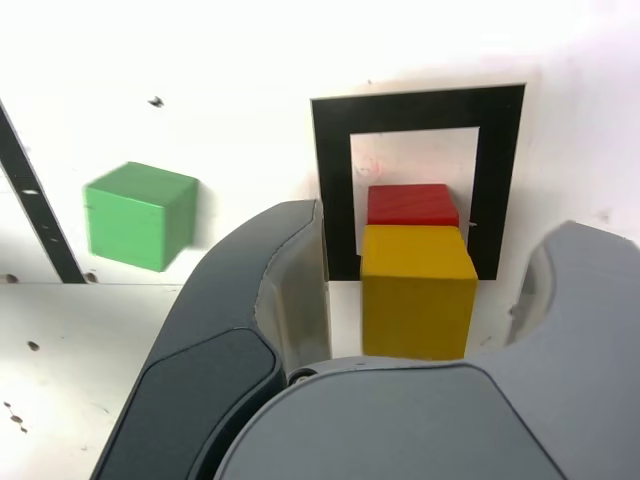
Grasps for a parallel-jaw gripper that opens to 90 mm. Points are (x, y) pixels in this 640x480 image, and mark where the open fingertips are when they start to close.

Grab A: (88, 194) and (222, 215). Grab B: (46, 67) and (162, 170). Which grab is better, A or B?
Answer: A

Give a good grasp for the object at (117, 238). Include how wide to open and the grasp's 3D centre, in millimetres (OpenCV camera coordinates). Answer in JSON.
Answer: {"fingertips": [[100, 163], [204, 246]], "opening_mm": 71, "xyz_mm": [-92, -19, 219]}

